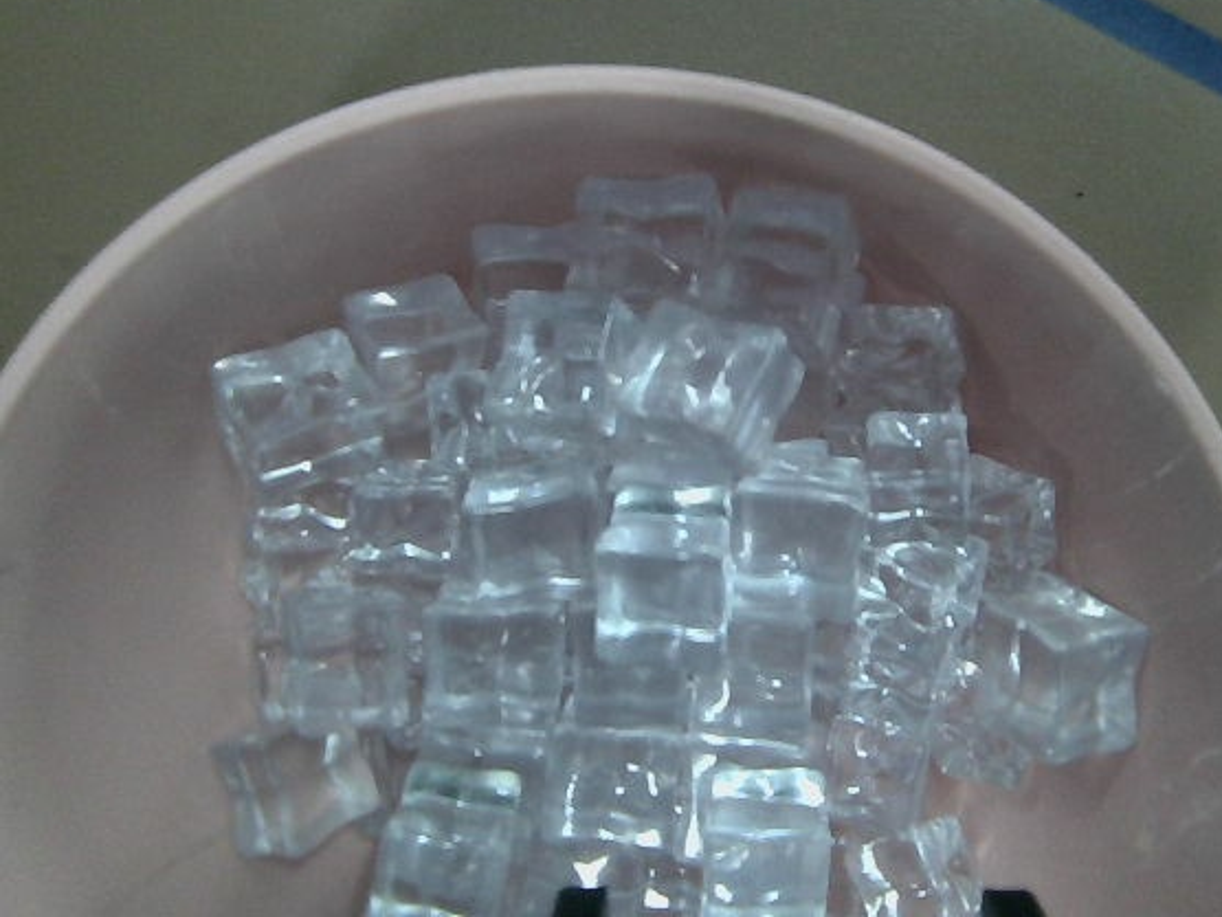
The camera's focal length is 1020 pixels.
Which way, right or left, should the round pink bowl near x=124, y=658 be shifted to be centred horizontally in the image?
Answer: Right.
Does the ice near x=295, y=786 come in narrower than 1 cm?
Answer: No.
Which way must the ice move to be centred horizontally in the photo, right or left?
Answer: Right.
